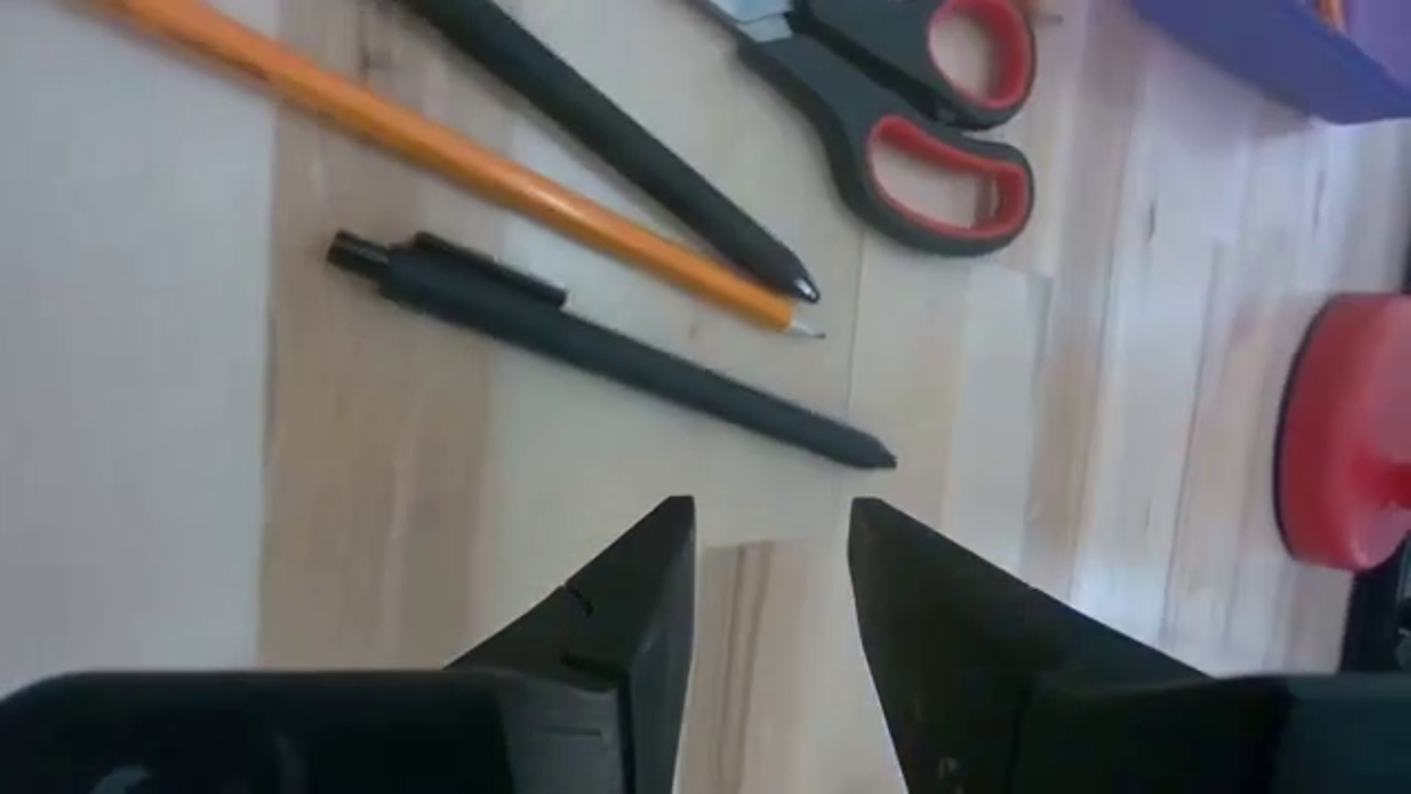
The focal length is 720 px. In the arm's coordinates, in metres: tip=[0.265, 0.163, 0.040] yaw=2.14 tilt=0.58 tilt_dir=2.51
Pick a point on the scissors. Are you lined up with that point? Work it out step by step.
Scissors: pixel (841, 51)
Going straight down, the gripper lands at: (622, 451)
Offset right in the picture ~ 0.057 m
Offset up in the picture ~ 0.092 m
Picture right, in the arm's axes = (cos(yaw), sin(yaw)) = (cos(2.14), sin(2.14)) = (-0.539, 0.842)
Picture up, in the arm's axes = (-sin(yaw), cos(yaw)) = (-0.842, -0.539)
Move = offset right * picture right + offset up * picture up = 0.057 * (-0.539, 0.842) + 0.092 * (-0.842, -0.539) = (-0.108, -0.002) m
New position = tip + move = (0.265, 0.163) + (-0.108, -0.002) = (0.157, 0.161) m
Distance to move = sqrt((-0.108)**2 + (-0.002)**2) = 0.108 m
Lined up (within 0.02 m)? 0.108 >= 0.02, so no
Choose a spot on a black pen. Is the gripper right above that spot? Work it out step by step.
Black pen: pixel (444, 279)
Going straight down, the gripper lands at: (622, 451)
Offset right in the picture ~ -0.036 m
Offset up in the picture ~ 0.038 m
Picture right, in the arm's axes = (cos(yaw), sin(yaw)) = (cos(2.14), sin(2.14)) = (-0.539, 0.842)
Picture up, in the arm's axes = (-sin(yaw), cos(yaw)) = (-0.842, -0.539)
Move = offset right * picture right + offset up * picture up = -0.036 * (-0.539, 0.842) + 0.038 * (-0.842, -0.539) = (-0.013, -0.051) m
New position = tip + move = (0.265, 0.163) + (-0.013, -0.051) = (0.252, 0.112) m
Distance to move = sqrt((-0.013)**2 + (-0.051)**2) = 0.053 m
Lined up (within 0.02 m)? 0.053 >= 0.02, so no
